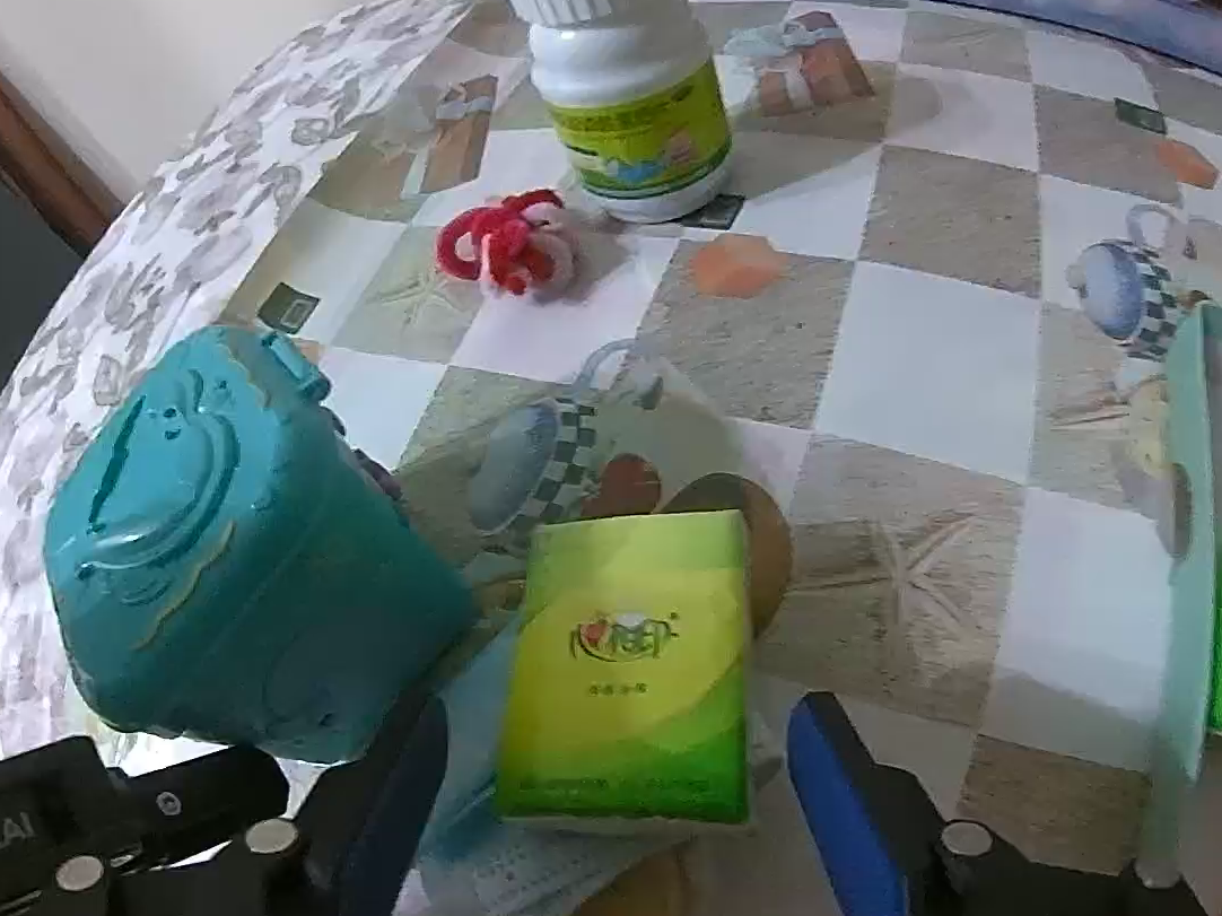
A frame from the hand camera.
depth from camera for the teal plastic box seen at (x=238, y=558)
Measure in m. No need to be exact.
0.11 metres
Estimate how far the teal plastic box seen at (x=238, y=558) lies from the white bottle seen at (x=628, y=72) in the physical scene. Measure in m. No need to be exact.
0.17 metres
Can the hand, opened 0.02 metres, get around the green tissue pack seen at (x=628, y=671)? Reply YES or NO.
NO
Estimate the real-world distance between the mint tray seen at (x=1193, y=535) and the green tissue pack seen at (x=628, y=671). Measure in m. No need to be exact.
0.14 metres
